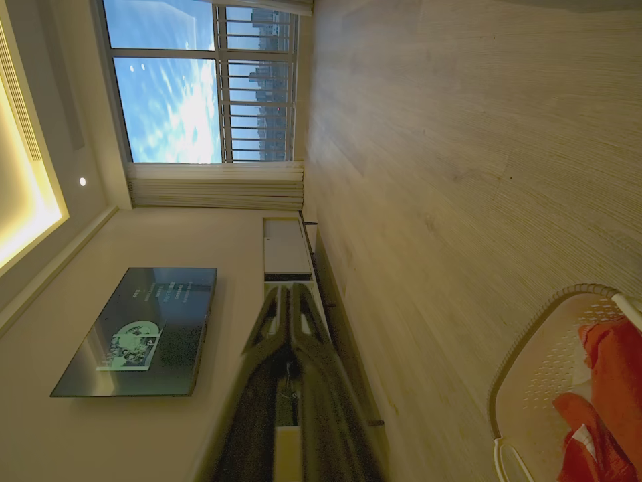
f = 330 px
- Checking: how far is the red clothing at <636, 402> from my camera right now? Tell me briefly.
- Looks like 0.36 m.
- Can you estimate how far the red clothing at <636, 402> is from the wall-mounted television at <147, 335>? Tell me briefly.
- Just about 2.27 m.
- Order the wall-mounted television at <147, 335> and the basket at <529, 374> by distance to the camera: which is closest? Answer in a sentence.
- The nearer one is the basket.
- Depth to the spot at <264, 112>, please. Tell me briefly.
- 4.14 m from the camera.
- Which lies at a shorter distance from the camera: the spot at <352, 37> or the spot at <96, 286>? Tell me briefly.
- The spot at <352, 37>, it seems.
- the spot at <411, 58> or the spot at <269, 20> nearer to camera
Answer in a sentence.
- The spot at <411, 58> is closer.
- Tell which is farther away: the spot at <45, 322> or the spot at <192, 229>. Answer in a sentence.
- The spot at <192, 229> is the farther one.
